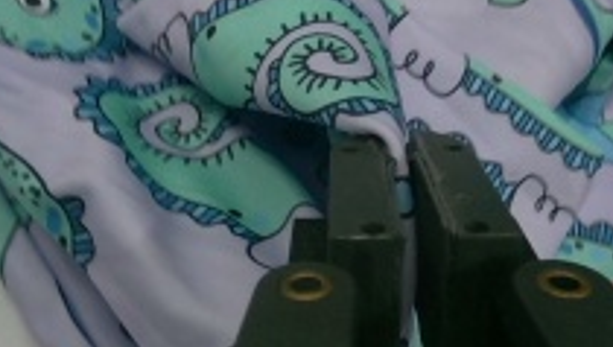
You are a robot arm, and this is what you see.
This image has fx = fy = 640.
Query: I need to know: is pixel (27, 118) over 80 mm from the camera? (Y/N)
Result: Y
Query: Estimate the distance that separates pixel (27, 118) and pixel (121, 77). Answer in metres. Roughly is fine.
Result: 0.03 m
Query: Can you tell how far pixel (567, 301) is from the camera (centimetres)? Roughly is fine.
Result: 7 cm
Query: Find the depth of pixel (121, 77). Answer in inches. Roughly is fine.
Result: 6 in
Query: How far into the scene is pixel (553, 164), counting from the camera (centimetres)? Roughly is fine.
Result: 16 cm
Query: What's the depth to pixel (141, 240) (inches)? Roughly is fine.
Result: 4 in
